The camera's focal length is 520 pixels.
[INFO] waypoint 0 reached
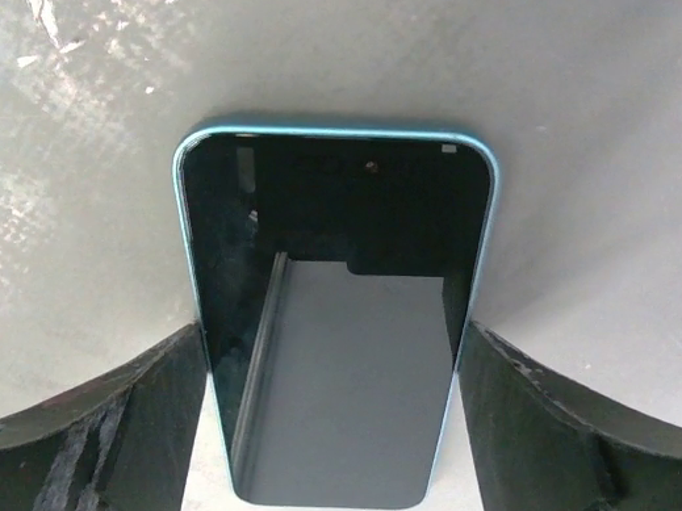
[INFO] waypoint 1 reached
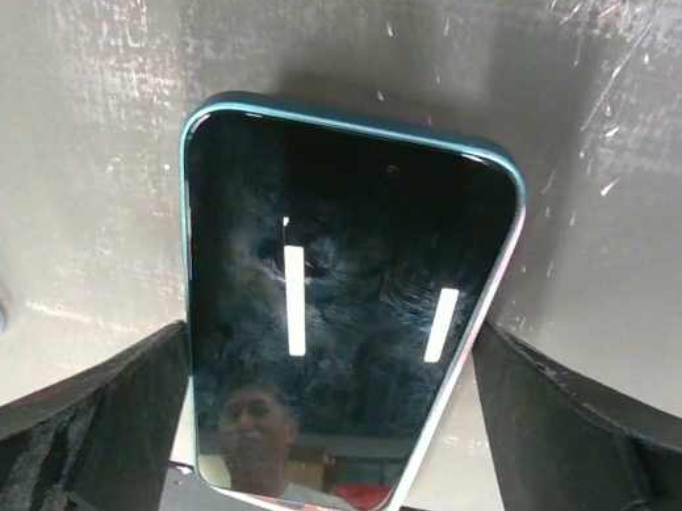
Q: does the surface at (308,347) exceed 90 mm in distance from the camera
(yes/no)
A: Yes.
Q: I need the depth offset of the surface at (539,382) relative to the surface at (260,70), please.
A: -22 mm.
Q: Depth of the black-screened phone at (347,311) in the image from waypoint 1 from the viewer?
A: 124 mm.
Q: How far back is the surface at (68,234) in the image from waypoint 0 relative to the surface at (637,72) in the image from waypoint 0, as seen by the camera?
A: 22 mm.
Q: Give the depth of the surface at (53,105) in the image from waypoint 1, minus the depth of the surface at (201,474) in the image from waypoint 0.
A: -57 mm.
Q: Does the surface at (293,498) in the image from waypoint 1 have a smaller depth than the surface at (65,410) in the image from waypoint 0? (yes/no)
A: No.
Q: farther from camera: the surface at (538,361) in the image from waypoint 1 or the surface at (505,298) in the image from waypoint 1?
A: The surface at (505,298) in the image from waypoint 1.
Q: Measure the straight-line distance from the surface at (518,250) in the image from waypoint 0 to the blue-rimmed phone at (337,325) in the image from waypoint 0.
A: 54 mm.
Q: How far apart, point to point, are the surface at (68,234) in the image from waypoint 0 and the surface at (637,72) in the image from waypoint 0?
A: 139 mm.
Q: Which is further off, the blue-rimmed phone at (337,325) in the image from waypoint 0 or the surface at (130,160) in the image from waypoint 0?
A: The blue-rimmed phone at (337,325) in the image from waypoint 0.
